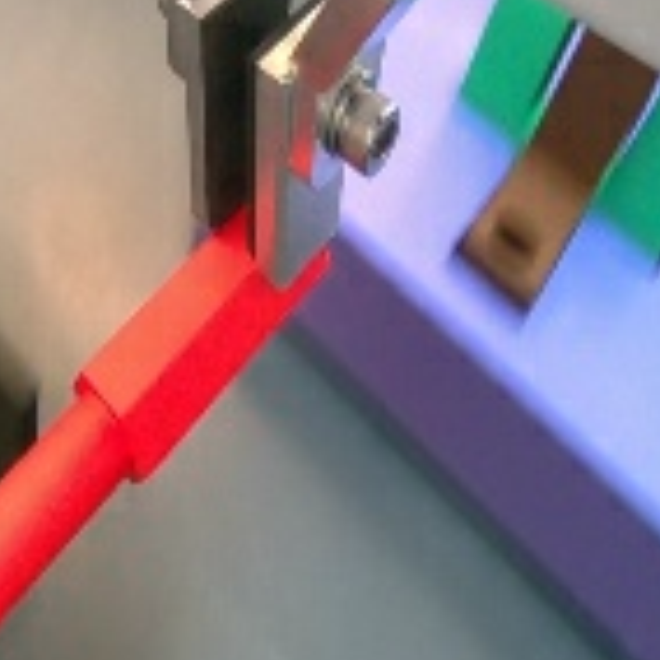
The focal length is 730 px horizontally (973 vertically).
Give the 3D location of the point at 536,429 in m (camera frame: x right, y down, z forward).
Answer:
(0.071, 0.026, 0.264)

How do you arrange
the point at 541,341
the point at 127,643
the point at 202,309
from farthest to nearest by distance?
the point at 541,341 → the point at 127,643 → the point at 202,309

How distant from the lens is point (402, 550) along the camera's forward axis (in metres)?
0.278

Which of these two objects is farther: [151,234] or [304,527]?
[151,234]

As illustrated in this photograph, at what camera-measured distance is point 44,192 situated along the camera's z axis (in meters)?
0.308

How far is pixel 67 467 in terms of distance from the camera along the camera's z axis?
134 millimetres

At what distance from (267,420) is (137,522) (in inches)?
2.48

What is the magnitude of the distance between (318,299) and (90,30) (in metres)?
0.182

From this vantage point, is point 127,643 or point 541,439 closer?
point 127,643

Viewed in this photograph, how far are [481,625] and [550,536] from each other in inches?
1.39

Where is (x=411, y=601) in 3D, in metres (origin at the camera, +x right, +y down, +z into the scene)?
(0.029, 0.074, 0.268)

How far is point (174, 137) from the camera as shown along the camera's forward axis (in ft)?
1.161

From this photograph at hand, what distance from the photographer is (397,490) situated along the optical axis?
11.45 inches

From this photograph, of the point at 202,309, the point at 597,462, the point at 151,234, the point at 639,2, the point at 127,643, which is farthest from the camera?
the point at 151,234

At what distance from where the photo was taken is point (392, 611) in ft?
0.865

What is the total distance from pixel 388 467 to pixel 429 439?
0.060ft

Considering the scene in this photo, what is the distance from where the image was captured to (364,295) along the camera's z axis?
0.929ft

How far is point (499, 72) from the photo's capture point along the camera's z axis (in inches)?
12.94

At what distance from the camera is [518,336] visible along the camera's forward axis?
27.5cm

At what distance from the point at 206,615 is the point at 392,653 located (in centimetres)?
6.6

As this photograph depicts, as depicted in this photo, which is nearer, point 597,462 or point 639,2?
point 639,2

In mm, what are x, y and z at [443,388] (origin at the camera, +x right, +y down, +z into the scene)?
(42, 17, 279)
